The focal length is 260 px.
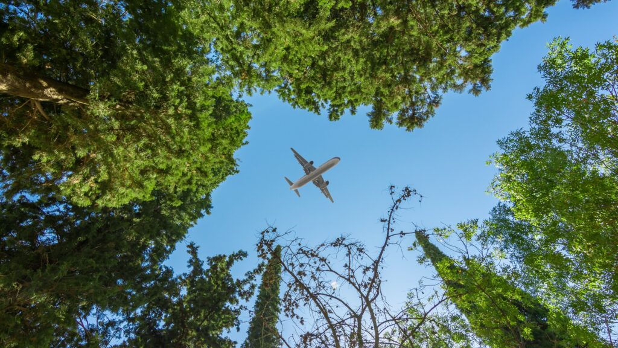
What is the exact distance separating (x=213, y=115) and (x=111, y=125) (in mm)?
3160

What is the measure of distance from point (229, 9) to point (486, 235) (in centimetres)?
1105

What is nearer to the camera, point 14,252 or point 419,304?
point 419,304

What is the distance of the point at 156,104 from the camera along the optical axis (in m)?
7.28

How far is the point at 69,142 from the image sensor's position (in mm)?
6863

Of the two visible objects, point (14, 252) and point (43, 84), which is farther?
point (14, 252)

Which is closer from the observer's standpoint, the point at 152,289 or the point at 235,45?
the point at 235,45

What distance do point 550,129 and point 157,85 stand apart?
1414 centimetres

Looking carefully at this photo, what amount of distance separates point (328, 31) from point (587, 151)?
10.2 metres

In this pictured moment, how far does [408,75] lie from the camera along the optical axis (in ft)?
37.0

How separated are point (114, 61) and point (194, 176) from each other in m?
4.17

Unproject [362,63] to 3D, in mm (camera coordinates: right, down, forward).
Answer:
(2273, -4713, 10875)

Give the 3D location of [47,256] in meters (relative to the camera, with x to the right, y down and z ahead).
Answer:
(-8.96, 2.82, 8.75)

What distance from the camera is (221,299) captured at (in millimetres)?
12766

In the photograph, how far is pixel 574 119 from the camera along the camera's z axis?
8.75m

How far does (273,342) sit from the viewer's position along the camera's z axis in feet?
17.3

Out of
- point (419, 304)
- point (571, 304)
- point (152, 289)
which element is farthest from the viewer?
point (152, 289)

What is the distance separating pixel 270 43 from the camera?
8.36m

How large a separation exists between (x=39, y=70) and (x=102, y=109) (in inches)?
90.5

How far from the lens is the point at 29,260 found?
901 centimetres

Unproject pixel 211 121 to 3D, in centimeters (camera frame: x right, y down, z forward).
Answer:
(-321, -174, 841)

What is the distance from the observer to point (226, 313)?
13.0 meters

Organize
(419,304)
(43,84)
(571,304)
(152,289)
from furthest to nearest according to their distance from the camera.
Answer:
1. (152,289)
2. (571,304)
3. (43,84)
4. (419,304)
